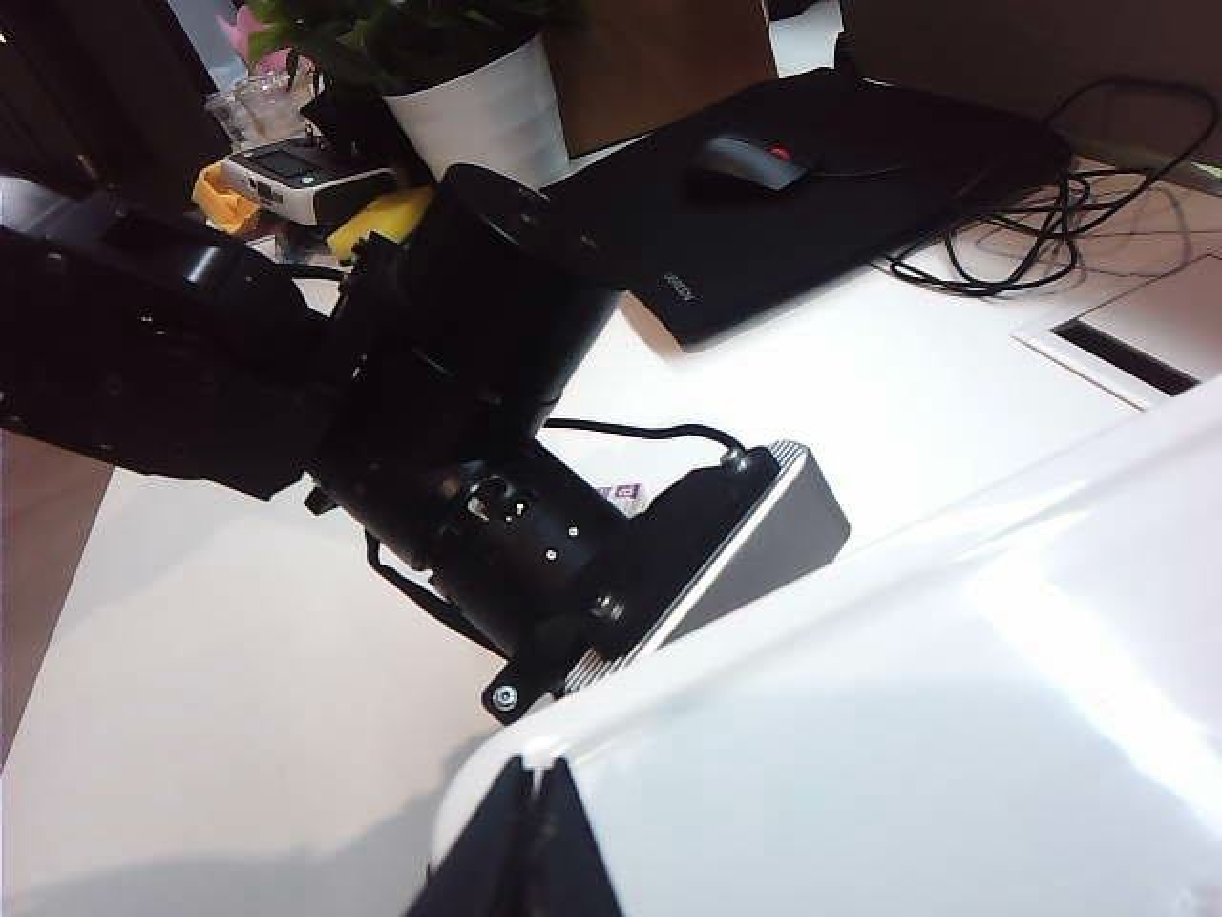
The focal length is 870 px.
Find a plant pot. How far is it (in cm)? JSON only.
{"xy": [493, 119], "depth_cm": 79.2}
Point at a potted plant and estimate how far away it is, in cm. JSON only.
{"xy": [461, 71], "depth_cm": 77.9}
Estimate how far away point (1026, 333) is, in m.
0.452
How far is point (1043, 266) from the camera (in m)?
0.493
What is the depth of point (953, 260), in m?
0.525
